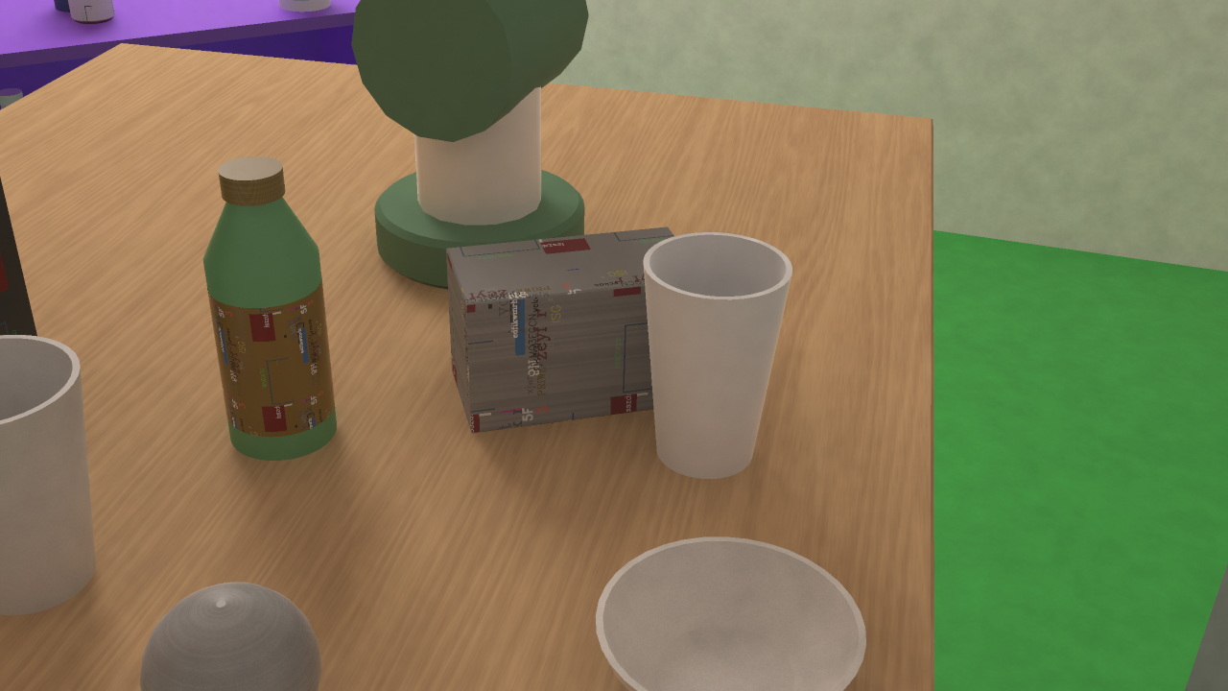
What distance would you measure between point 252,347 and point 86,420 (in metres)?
0.130

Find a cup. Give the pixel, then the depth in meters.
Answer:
[712,345], 0.618 meters

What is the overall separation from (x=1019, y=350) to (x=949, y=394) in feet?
0.797

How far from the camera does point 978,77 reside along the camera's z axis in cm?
282.4

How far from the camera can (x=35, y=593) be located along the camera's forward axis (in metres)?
0.565

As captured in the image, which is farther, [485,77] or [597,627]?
[485,77]

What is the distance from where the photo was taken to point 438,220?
0.849 meters

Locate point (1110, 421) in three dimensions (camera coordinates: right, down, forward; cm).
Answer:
(89.5, 13.7, 233.5)

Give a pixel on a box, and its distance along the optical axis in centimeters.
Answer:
(551, 328), 67.8 centimeters

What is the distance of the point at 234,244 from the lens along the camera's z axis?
619 mm

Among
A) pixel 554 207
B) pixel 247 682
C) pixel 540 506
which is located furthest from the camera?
pixel 554 207

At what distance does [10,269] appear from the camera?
26.01 inches

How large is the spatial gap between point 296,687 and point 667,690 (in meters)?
0.150

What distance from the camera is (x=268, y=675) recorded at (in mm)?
471

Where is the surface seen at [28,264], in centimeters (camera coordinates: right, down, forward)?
(-38.8, -5.4, 85.8)

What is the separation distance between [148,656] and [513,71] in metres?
0.410

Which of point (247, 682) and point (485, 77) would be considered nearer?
point (247, 682)

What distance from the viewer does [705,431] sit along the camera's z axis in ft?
2.129

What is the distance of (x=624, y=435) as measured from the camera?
700 millimetres
